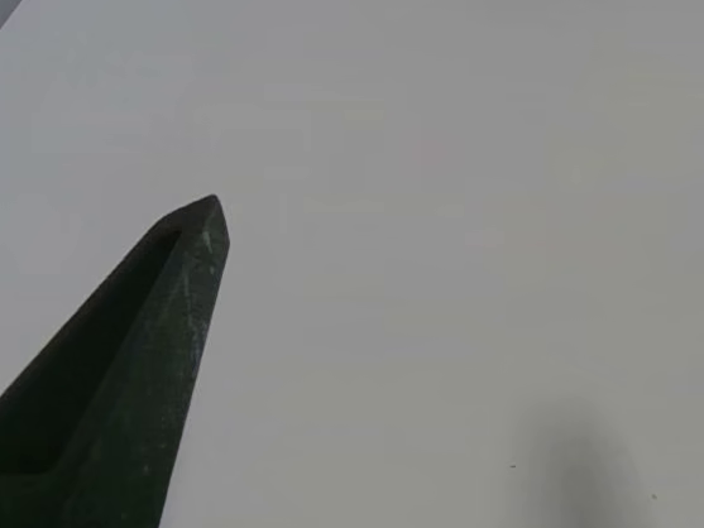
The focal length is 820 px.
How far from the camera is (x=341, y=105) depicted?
310 mm

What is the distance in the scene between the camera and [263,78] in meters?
0.334

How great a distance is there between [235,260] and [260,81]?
0.331ft

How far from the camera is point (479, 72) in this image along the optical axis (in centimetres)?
30.8

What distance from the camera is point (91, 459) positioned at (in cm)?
8.0

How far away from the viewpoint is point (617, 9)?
0.322m

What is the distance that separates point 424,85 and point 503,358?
0.135 metres

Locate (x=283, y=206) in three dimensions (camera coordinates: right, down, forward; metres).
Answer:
(-0.021, -0.019, 0.275)

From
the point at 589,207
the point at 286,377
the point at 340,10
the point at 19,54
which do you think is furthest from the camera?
the point at 19,54

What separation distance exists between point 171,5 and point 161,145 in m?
0.112

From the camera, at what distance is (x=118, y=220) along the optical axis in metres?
0.287

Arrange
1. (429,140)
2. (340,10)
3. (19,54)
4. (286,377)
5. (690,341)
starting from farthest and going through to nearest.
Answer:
(19,54)
(340,10)
(429,140)
(286,377)
(690,341)

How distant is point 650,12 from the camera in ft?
1.036

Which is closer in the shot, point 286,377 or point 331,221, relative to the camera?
point 286,377

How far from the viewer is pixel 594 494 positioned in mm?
181

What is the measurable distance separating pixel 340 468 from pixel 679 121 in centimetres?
16.3

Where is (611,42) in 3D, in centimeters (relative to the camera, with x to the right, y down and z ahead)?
(10.1, -8.6, 30.5)

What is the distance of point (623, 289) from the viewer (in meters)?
0.221

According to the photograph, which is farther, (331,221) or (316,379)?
(331,221)

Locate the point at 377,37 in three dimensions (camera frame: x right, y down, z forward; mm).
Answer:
(11, -95, 340)

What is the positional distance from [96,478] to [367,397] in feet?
0.449

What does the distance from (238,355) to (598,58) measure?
175mm

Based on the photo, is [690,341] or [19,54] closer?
[690,341]
